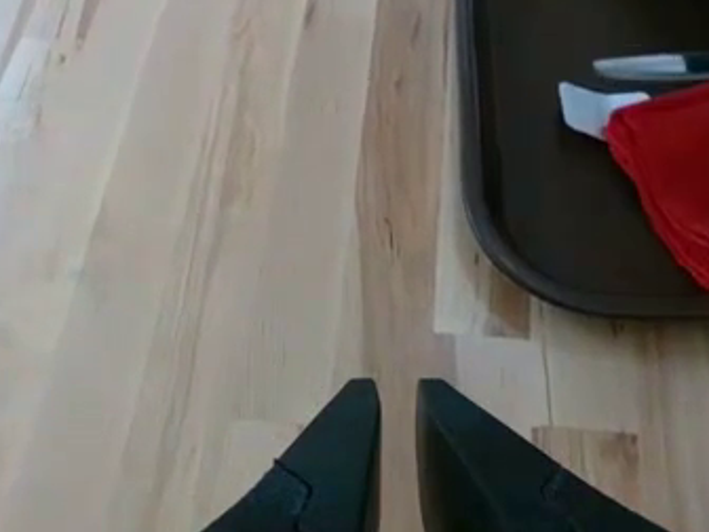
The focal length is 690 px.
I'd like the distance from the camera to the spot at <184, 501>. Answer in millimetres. Somewhere near 282 mm.
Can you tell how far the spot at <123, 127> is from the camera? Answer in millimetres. Close to 383 mm.
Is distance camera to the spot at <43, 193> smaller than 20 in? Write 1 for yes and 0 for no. 1
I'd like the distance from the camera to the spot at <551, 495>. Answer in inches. Looks like 2.7 in.
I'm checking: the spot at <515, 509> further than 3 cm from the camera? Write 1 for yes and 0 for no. 1
